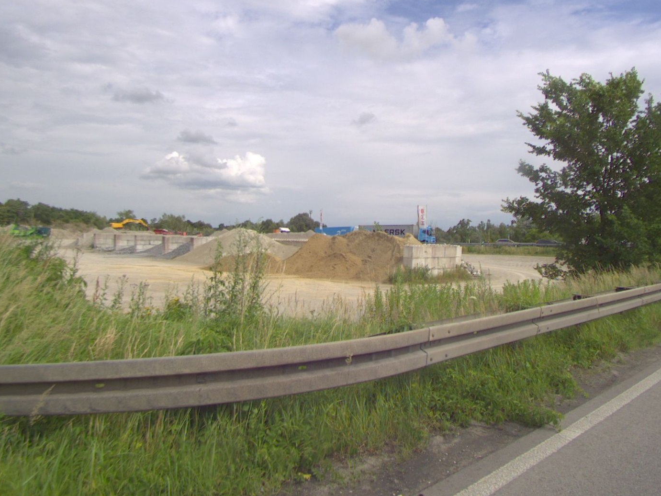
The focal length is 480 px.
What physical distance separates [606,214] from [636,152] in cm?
260

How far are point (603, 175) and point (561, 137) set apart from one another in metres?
2.16

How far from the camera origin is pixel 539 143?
707 inches

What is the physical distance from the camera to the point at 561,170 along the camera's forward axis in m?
19.8

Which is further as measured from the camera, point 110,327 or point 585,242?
point 585,242

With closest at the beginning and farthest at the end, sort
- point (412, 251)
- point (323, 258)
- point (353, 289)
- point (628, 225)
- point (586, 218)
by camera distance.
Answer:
point (628, 225) → point (586, 218) → point (353, 289) → point (412, 251) → point (323, 258)

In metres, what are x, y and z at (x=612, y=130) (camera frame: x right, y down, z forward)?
(9.08, -3.63, 15.32)

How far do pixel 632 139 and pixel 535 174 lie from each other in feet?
11.2

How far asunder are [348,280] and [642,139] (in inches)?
805

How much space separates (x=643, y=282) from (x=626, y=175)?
309 inches

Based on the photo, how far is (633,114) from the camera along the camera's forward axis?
16492mm

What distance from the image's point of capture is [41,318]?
4.87 metres

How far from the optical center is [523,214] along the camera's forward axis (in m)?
19.9

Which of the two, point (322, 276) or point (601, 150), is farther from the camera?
point (322, 276)

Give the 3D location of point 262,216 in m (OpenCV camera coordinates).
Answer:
(-1.01, -0.45, 6.98)

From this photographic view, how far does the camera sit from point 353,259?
118 feet

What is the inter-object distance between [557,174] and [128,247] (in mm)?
63254

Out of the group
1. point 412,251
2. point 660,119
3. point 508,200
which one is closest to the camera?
point 660,119

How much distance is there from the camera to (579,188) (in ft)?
59.3

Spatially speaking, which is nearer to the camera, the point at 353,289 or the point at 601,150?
the point at 601,150

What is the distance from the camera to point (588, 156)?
666 inches

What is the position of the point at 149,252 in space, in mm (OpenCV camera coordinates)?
(-23462, 590, 61424)

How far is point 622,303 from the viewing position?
23.2 feet
